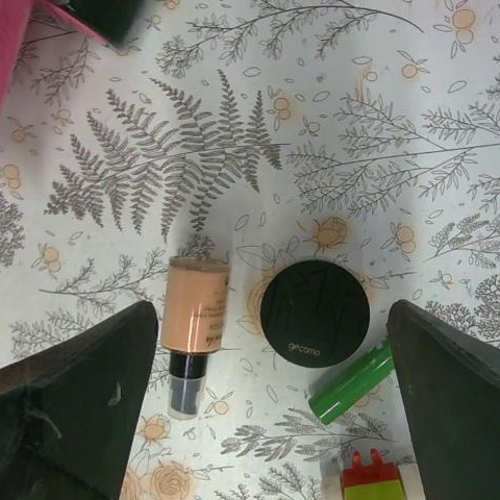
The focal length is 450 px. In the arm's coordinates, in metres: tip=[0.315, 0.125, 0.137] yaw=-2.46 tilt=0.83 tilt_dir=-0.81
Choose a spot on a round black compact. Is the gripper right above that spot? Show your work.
Round black compact: at (314, 304)
Going straight down, the gripper lands at: (291, 277)
Gap right in the image ~ 0.013 m
Gap up in the image ~ -0.016 m
Image right, in the arm's axes = (cos(yaw), sin(yaw)) = (cos(-2.46), sin(-2.46)) = (-0.777, -0.630)
Image up, in the arm's axes = (-sin(yaw), cos(yaw)) = (0.630, -0.777)
Move = gap right * image right + gap up * image up = 0.013 * (-0.777, -0.630) + (-0.016) * (0.630, -0.777) = (-0.020, 0.004) m
New position = tip + move = (0.315, 0.125) + (-0.020, 0.004) = (0.295, 0.129) m
Distance to move = sqrt((-0.020)**2 + 0.004**2) = 0.02040 m
Lined up (within 0.02 m)? 0.02040 >= 0.02, so no
